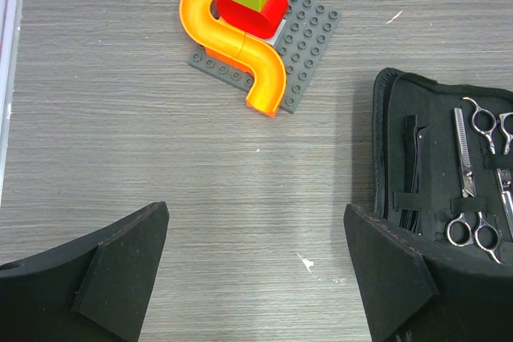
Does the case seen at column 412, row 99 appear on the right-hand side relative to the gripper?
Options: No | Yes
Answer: Yes
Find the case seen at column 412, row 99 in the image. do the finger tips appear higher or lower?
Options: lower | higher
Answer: lower
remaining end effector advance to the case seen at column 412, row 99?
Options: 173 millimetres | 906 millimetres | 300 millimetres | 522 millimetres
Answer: 173 millimetres
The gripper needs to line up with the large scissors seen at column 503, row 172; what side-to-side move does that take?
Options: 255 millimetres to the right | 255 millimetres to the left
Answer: 255 millimetres to the right
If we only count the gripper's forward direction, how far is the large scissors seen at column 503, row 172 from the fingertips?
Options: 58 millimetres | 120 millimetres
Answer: 120 millimetres
